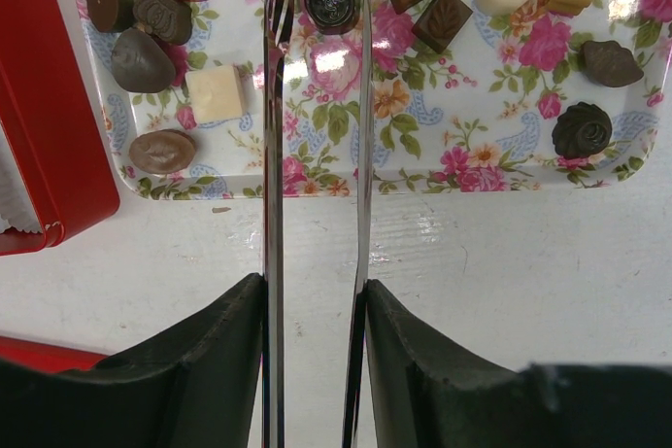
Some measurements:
lateral offset of the flowered tray located at column 469, row 104 from the gripper fingers (mm)? Digits only. Positive means left.
-81
Tell me the along-axis distance from the gripper's tips to the flowered tray located at column 469, row 104. I need it in mm. Digits only.
121
Need the left-right offset of the chocolate located at column 613, row 70 wrt the fingertips. I need it in mm. Digits only. Use signs: + is left.
-146
How far is the chocolate located at column 613, row 70 beyond where the jaws currently end, along the gripper axis (mm)? Digits only.
116
